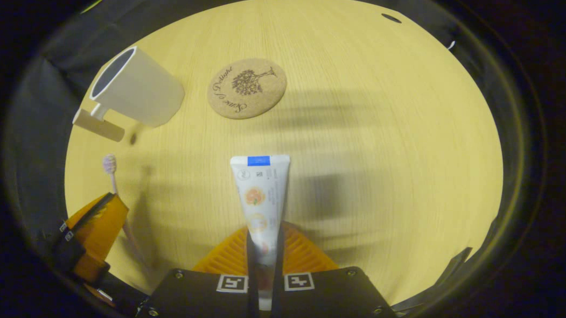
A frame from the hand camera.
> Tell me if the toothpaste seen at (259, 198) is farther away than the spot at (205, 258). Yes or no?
yes
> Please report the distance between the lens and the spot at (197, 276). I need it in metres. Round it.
About 0.06 m.
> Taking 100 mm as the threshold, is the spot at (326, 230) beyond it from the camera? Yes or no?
yes
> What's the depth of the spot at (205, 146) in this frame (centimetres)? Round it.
I'd say 17 cm.
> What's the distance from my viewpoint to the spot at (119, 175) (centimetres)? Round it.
I'd say 17 cm.
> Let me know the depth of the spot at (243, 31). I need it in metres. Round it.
It's about 0.20 m away.
